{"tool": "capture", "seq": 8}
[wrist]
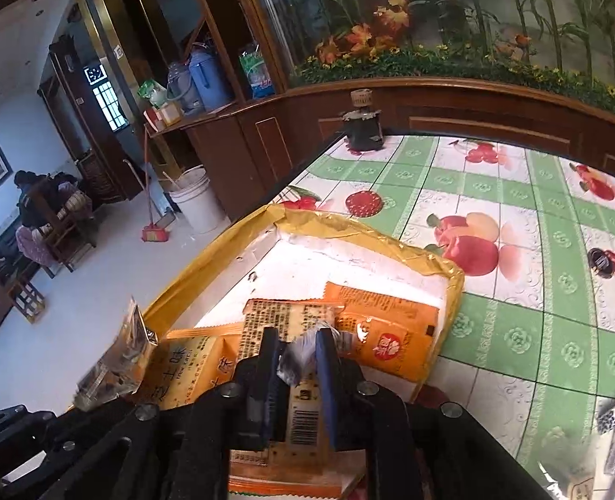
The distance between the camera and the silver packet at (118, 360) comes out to 0.130 m.
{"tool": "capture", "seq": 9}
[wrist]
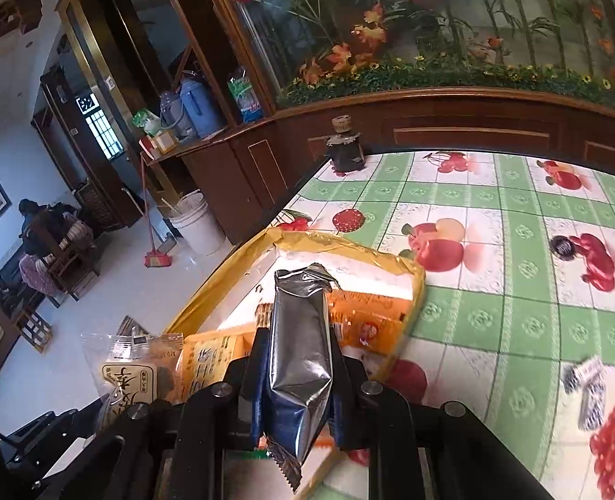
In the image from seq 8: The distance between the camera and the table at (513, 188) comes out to 0.263 m.
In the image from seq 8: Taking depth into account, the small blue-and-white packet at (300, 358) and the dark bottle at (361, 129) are 0.364 m apart.
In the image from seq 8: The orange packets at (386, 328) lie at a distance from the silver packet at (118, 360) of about 0.167 m.
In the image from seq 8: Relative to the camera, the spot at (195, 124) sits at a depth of 1.291 m.
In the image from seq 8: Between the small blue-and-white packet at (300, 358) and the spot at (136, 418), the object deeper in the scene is the small blue-and-white packet at (300, 358).
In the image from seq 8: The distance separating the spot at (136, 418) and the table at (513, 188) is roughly 0.380 m.
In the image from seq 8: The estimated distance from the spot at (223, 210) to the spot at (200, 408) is 1.872 m.
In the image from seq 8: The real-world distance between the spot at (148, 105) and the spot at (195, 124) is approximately 0.567 m.
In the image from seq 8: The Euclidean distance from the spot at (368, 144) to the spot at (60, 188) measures 3.207 m.
